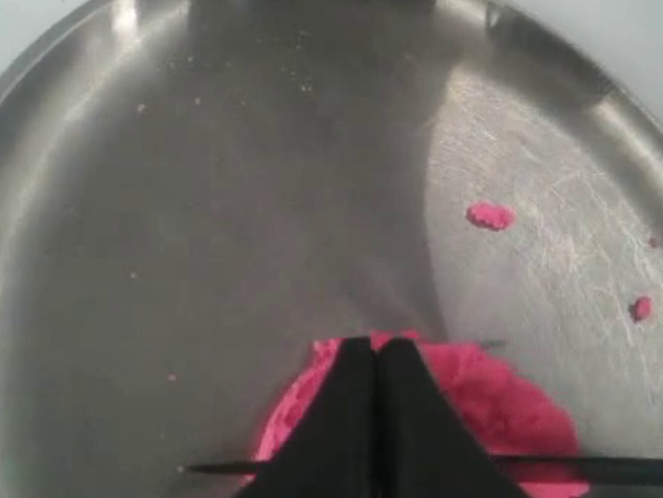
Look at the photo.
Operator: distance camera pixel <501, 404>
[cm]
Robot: Approximately 16.0 centimeters.
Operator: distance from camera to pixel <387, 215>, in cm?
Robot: Approximately 20.9 centimeters.
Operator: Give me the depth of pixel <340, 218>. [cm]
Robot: Approximately 20.2 centimeters.
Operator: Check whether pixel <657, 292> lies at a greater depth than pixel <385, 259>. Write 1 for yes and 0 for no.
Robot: 1
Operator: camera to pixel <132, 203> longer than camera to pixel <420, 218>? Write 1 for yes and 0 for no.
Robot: 0
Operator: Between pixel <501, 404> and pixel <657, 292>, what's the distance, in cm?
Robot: Approximately 11.2 centimeters.
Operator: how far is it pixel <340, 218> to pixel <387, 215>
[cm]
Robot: Approximately 1.6 centimeters.
